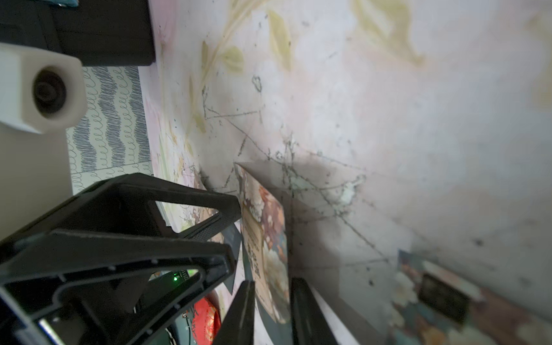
**Based on this photo, what's the distance between point <105, 168> and point <84, 150> in centimeters? Number only.**
5.6

**Camera-to-point <105, 168> range in centimeters? Number only.**
50.0

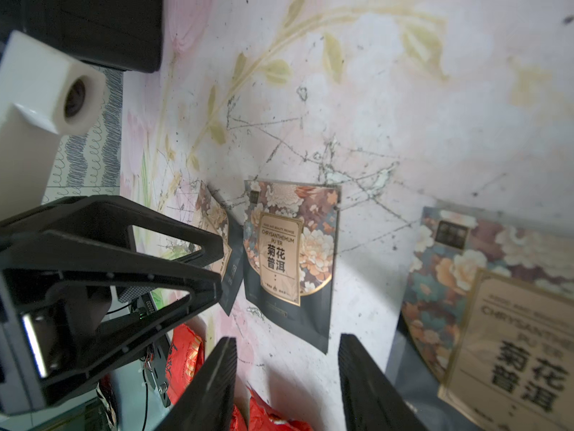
**Based on this photo, what's the distance between point <453, 287> and point <465, 182> in centimeters? Number only.**
3.6

**Camera-to-point <150, 321> range in centimeters? Number only.**
11.8

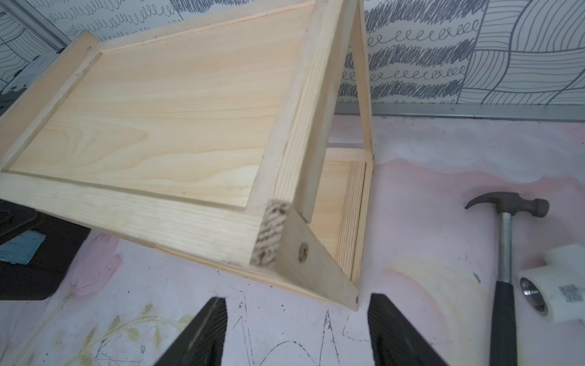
**Based on this photo, what's the distance between point <453, 246> and point <409, 134> in centimeters? Number only.**
14.7

**Camera-to-point <165, 84> range in centimeters? Number only.**
17.7

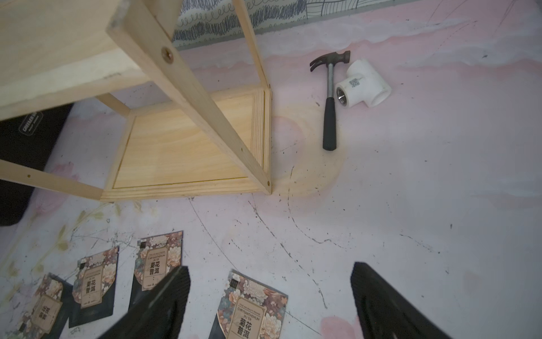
**Based on this photo, what's the distance between point <345, 44> and point <386, 208> in centimeters? Number only.**
27.3

**Camera-to-point <424, 56> range in centimeters? Number only.**
29.0

